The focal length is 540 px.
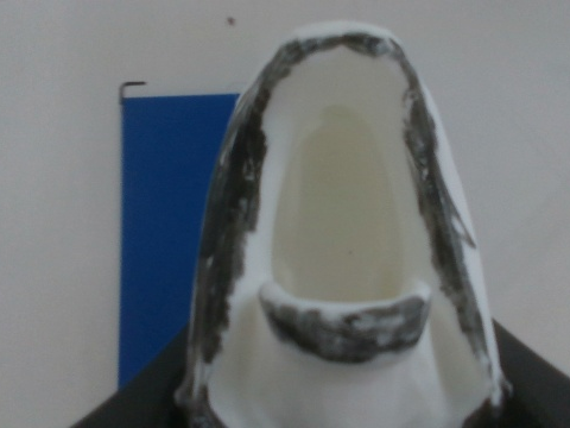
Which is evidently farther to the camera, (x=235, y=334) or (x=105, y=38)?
(x=105, y=38)

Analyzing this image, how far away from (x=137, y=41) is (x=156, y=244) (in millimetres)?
91

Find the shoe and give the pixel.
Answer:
(343, 238)

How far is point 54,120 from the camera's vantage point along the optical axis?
0.253 meters

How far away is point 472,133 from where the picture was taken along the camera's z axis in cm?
20.2

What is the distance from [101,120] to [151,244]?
6.2cm

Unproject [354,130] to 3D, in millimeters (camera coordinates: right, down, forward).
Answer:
(15, -18, 112)

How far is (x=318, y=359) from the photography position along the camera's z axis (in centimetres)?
6.5

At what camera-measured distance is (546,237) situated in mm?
192

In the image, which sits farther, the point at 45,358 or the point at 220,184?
the point at 45,358

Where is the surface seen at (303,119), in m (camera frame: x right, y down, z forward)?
(0.004, -0.020, 0.112)

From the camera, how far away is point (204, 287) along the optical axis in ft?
0.244

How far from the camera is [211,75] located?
0.233 meters

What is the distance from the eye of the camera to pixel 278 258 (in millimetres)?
105

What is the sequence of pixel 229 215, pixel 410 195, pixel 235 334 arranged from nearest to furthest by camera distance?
pixel 235 334 → pixel 229 215 → pixel 410 195

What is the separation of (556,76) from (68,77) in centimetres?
20.8

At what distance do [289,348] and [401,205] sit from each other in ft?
0.181

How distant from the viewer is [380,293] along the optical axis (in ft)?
0.338
